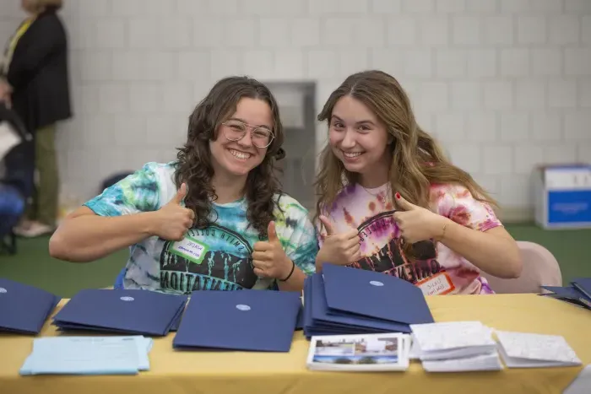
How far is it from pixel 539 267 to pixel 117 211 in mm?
1226

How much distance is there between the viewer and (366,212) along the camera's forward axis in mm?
2324

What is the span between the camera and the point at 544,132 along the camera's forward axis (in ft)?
20.7

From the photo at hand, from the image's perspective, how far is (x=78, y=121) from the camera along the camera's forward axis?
246 inches

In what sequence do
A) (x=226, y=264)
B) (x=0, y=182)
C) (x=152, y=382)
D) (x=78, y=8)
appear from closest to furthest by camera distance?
1. (x=152, y=382)
2. (x=226, y=264)
3. (x=0, y=182)
4. (x=78, y=8)

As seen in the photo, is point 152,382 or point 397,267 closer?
point 152,382

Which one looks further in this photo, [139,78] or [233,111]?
[139,78]

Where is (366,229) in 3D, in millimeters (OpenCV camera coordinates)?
(208, 93, 2299)

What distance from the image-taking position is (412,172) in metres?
2.23

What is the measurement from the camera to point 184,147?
2352 mm

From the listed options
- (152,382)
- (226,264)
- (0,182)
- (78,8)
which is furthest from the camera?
(78,8)

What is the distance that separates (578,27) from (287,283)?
4.88 m

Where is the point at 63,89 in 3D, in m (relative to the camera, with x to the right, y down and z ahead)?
(-1.76, -0.82, 6.00)

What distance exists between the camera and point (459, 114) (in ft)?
20.5

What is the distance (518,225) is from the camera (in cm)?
623

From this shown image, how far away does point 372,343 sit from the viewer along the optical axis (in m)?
1.55

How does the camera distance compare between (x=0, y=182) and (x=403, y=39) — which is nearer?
(x=0, y=182)

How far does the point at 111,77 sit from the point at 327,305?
4.92 m

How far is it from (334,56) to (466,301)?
4493 millimetres

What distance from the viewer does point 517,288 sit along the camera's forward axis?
2.36 meters

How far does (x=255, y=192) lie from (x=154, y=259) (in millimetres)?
347

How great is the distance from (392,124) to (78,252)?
92 centimetres

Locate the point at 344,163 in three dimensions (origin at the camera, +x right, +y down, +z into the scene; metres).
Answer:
(0.14, -0.10, 2.28)
